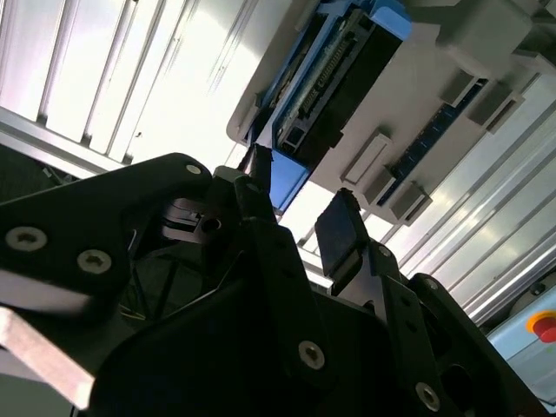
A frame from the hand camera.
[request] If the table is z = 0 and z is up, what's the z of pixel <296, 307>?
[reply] It's 10.3 in up.
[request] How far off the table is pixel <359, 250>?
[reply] Its height is 8.5 in.
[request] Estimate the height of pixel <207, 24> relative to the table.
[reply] Its height is 0.0 in.
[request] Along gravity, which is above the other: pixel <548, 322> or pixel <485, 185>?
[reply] Pixel <548, 322> is higher.
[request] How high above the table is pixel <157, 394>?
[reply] Its height is 11.0 in.
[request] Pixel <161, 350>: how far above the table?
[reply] It's 10.7 in up.
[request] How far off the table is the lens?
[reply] It's 12.3 in up.
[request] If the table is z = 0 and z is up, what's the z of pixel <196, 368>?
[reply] It's 10.8 in up.
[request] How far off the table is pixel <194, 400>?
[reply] It's 11.0 in up.
